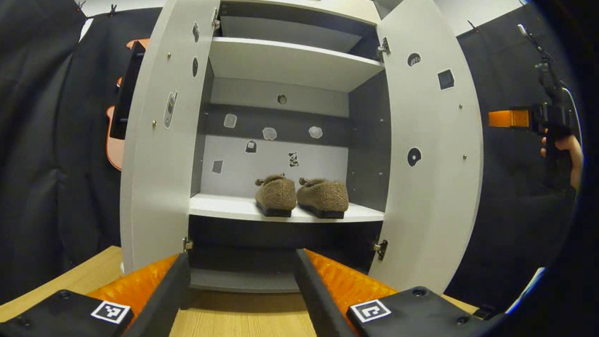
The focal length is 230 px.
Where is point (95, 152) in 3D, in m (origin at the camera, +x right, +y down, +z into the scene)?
(-0.902, -0.062, 0.713)

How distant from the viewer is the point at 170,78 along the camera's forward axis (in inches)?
9.69

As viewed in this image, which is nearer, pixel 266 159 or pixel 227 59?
pixel 227 59

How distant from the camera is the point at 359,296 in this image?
0.319ft

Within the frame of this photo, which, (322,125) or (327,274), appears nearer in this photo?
(327,274)

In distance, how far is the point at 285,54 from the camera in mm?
535

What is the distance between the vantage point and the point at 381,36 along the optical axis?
549 mm

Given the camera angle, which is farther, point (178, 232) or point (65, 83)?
point (65, 83)

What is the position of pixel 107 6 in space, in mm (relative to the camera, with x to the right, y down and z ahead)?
(-1091, -1153, 648)

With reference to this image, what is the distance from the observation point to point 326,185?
0.495 m

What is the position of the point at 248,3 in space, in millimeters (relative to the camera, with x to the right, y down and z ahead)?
(-108, -527, 471)

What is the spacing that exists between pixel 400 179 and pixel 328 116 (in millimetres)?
387

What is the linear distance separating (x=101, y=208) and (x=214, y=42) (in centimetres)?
97.9

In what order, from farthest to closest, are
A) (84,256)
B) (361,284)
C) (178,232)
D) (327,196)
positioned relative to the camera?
(84,256)
(327,196)
(178,232)
(361,284)

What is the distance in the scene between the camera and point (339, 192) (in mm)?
498

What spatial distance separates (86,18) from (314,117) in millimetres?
1411

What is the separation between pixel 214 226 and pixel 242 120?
0.428m

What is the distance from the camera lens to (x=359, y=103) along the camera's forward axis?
0.737m

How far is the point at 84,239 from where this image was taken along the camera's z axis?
26.04 inches

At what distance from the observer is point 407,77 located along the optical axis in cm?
49.0

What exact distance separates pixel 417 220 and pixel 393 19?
1.928ft

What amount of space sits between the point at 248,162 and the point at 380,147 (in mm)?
420

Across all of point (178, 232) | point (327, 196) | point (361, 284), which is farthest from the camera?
point (327, 196)
